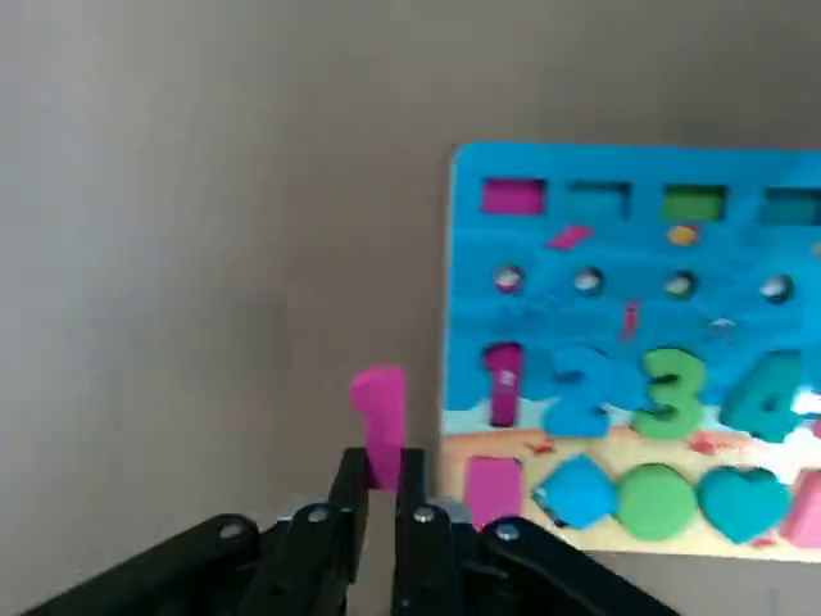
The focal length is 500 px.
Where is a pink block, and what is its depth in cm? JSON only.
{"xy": [494, 480], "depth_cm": 22.1}
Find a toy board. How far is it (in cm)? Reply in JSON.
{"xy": [631, 384], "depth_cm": 21.0}
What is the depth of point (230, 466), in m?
0.230
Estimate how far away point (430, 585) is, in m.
0.079
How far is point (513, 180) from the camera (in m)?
0.198
